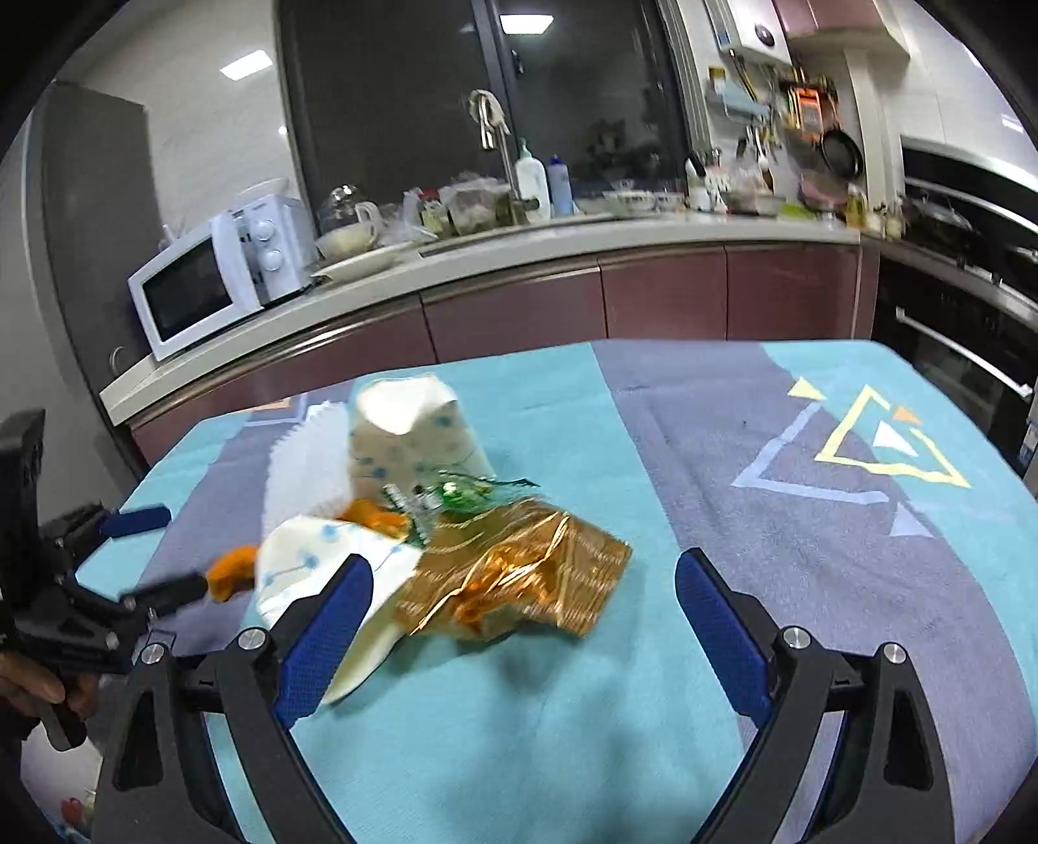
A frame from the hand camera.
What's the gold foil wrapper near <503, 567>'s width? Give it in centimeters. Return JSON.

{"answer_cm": 5.2}

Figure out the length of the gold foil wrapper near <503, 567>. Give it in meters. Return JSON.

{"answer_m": 0.089}

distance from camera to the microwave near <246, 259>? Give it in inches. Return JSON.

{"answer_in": 24.8}

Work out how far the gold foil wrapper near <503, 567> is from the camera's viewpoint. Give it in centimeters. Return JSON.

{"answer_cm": 15.1}

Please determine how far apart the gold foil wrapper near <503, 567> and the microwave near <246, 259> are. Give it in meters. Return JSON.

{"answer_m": 0.877}

